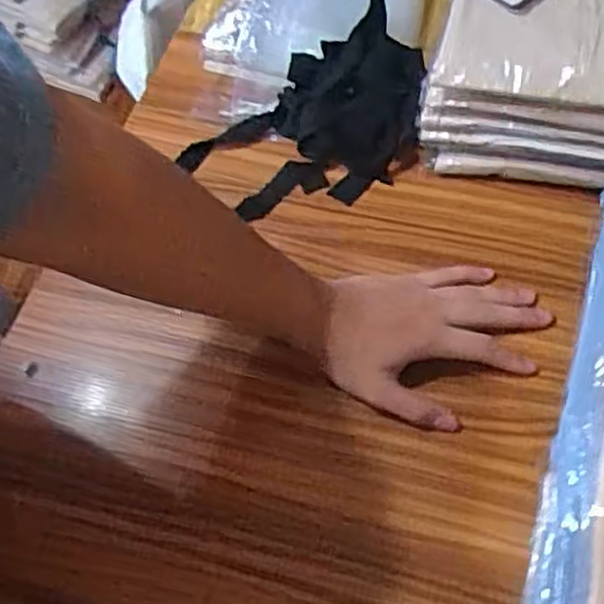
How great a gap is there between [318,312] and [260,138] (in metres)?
0.245

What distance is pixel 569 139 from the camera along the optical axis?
1.949ft

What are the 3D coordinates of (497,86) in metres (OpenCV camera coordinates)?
(0.153, -0.168, 0.572)

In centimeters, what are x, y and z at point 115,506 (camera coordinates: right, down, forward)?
(-13.5, 15.0, 58.1)

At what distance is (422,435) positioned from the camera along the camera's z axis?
1.878 feet

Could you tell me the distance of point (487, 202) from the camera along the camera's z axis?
25.66 inches

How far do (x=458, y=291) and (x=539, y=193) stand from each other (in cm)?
12.9

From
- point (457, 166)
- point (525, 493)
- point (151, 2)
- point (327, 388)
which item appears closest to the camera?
point (525, 493)

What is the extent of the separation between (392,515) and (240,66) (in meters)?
0.447

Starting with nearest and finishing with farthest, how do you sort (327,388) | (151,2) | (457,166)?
(327,388), (457,166), (151,2)

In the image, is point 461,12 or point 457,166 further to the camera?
point 457,166

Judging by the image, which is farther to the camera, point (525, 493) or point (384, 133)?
point (384, 133)

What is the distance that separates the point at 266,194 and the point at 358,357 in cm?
19.4

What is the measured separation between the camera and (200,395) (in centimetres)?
60.9

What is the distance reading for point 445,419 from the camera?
0.556 meters

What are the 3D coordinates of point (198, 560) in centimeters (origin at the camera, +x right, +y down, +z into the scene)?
(-7.1, 18.3, 55.4)

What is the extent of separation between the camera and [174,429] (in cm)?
60.1

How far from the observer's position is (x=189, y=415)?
60.4 centimetres

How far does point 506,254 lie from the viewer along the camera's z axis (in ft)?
2.056

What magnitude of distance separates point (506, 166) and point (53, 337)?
0.405m

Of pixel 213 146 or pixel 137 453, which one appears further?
pixel 213 146

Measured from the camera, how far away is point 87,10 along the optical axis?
1.710m

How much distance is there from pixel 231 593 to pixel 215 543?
1.46 inches
